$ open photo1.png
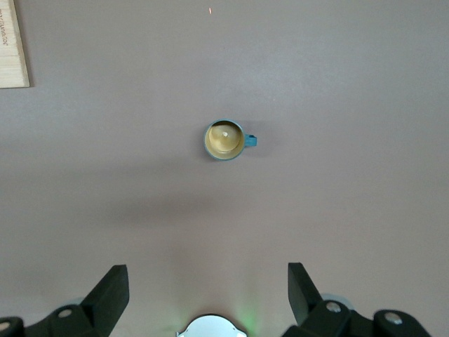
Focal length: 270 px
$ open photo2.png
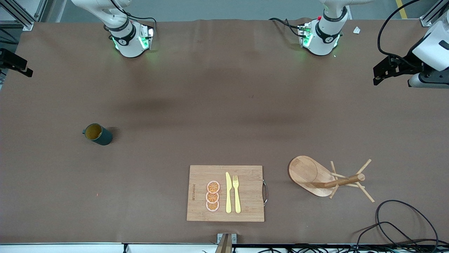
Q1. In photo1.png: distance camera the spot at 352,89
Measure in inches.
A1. about 23.3 inches

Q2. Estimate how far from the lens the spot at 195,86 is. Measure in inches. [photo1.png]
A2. about 23.7 inches

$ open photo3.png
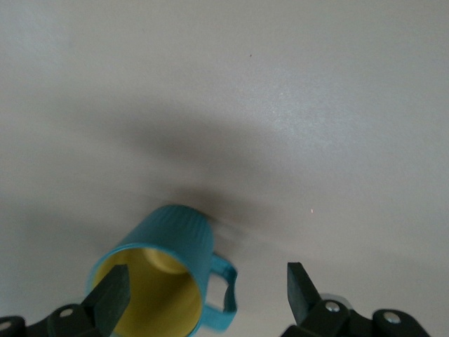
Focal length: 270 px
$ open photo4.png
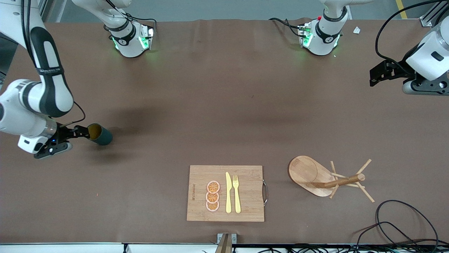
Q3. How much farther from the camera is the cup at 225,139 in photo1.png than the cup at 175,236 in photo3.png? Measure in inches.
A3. 16.1 inches

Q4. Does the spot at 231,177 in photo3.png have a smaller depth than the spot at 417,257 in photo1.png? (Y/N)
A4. Y

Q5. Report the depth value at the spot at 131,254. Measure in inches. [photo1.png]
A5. about 27.3 inches

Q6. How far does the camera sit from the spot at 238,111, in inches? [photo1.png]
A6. about 24.0 inches

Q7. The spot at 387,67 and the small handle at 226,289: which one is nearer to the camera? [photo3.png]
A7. the spot at 387,67

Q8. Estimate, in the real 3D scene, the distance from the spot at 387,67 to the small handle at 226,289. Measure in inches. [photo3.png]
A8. about 10.2 inches

